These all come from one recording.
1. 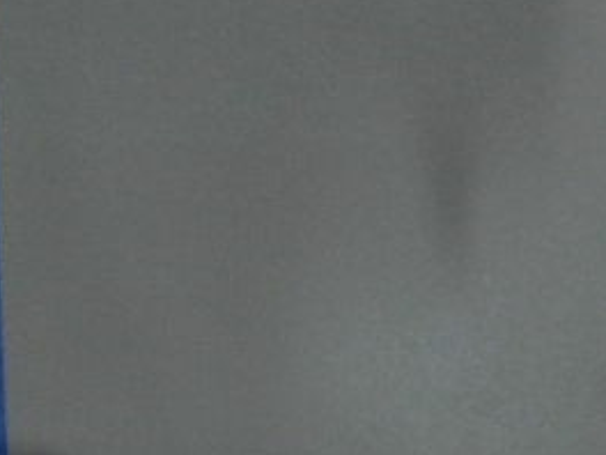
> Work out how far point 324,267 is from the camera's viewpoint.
0.268 m
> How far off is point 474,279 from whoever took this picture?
0.268 m
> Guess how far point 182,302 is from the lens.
0.270 m
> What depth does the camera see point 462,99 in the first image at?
0.261 m
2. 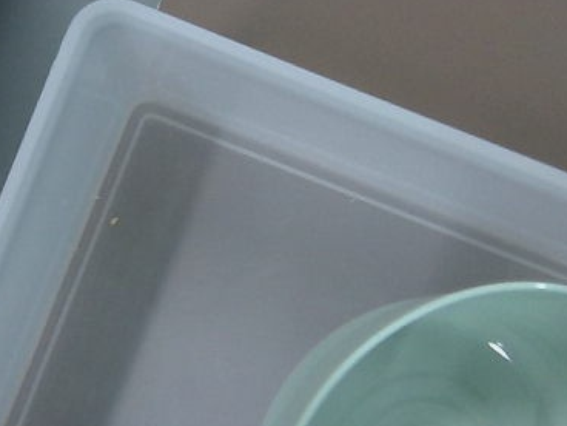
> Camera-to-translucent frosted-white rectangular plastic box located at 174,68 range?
0.254 m
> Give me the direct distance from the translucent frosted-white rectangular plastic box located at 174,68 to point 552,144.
0.177 m
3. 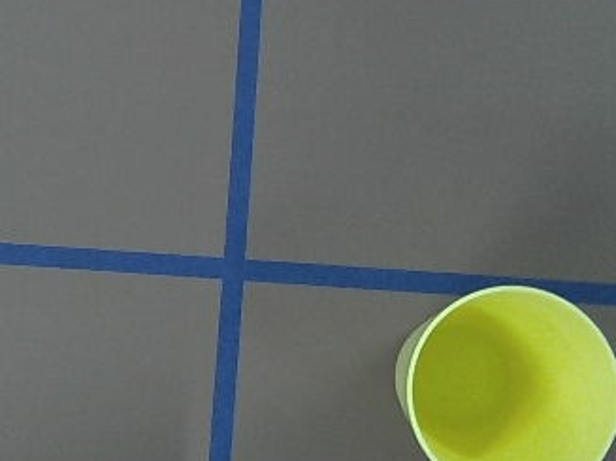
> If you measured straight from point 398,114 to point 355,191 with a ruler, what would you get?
0.042 m
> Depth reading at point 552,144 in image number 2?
0.332 m
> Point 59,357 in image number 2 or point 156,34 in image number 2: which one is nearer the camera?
point 156,34 in image number 2
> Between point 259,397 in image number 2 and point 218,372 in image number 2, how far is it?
0.021 m
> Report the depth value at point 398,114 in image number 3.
0.419 m
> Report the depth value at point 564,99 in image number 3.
0.425 m
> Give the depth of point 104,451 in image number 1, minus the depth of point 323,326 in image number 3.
-0.129 m
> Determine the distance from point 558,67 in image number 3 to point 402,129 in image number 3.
0.078 m
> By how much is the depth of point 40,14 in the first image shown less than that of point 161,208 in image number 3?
0.147 m
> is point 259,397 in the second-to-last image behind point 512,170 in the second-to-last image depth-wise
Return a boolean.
true
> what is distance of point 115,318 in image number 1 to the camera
0.271 m
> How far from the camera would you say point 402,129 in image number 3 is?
0.418 m
